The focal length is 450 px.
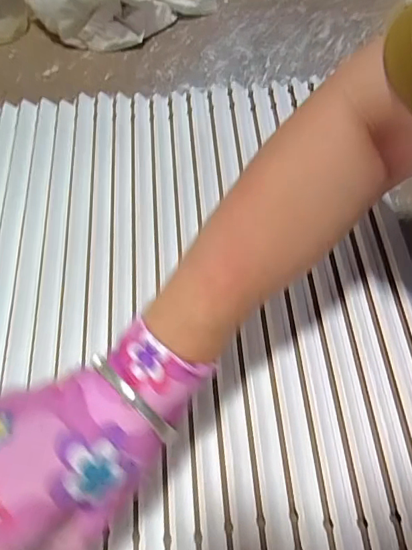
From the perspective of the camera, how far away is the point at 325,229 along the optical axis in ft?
0.88

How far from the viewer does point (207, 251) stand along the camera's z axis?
0.877ft

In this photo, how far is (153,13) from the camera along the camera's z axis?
0.55 metres

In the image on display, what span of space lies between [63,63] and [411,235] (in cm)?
47.1

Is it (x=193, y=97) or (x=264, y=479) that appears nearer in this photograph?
(x=264, y=479)

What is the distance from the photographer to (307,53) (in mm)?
540

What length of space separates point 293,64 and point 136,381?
44.3 centimetres

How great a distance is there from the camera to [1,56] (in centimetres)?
58.9

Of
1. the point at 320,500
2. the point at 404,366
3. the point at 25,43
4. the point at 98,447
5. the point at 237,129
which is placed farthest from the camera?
the point at 25,43

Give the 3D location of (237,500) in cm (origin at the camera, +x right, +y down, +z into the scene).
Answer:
(2.0, 14.7, 30.1)

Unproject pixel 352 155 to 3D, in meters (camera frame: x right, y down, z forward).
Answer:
(0.081, -0.067, 0.249)

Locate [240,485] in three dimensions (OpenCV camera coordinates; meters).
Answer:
(0.023, 0.139, 0.305)

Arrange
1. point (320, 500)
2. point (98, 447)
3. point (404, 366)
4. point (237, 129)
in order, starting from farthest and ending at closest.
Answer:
point (237, 129) > point (404, 366) > point (320, 500) > point (98, 447)

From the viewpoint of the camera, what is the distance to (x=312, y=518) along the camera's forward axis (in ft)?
0.97

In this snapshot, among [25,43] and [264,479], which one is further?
[25,43]

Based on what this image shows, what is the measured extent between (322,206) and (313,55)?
1.185 feet

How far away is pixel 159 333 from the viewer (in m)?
0.25

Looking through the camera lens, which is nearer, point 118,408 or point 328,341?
point 118,408

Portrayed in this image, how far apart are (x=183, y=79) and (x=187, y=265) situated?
0.36 metres

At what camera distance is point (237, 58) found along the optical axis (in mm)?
544

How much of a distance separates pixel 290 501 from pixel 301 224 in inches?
7.15

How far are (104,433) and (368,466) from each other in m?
0.18

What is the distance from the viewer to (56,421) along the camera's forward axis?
23.9 cm
